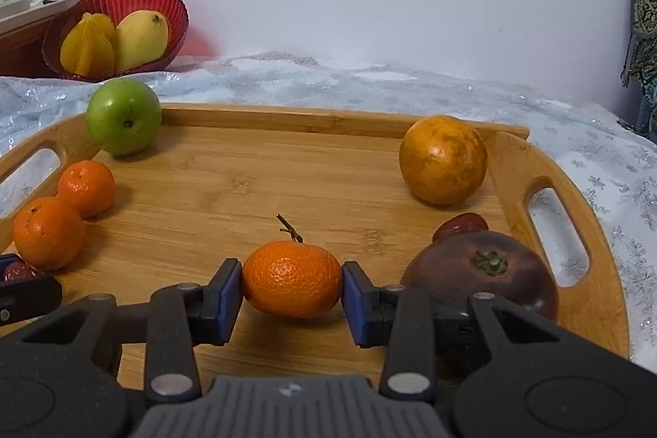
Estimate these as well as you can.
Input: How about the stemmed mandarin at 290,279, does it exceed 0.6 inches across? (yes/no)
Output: yes
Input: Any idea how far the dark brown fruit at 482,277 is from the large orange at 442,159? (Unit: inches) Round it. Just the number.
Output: 4
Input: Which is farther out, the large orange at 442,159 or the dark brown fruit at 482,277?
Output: large orange
